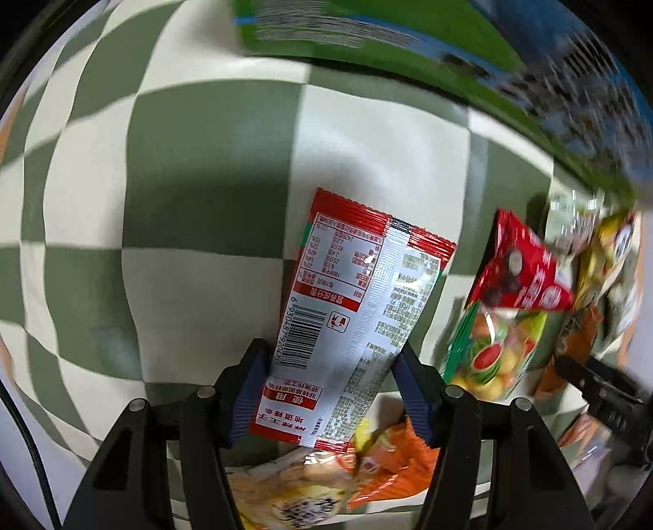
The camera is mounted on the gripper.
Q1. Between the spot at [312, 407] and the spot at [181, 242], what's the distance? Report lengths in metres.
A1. Around 0.093 meters.

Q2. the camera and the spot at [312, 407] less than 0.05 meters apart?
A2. No.

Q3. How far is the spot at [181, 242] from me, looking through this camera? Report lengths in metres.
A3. Around 0.091 meters.

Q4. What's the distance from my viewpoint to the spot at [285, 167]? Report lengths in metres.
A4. Around 0.091 meters.

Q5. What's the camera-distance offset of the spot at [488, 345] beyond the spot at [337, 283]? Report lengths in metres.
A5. Around 0.029 meters.

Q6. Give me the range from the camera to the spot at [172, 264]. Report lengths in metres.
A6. Around 0.093 meters.

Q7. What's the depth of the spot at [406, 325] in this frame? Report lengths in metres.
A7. Around 0.092 meters.

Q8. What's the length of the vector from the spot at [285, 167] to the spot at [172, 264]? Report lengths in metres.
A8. Around 0.063 meters.

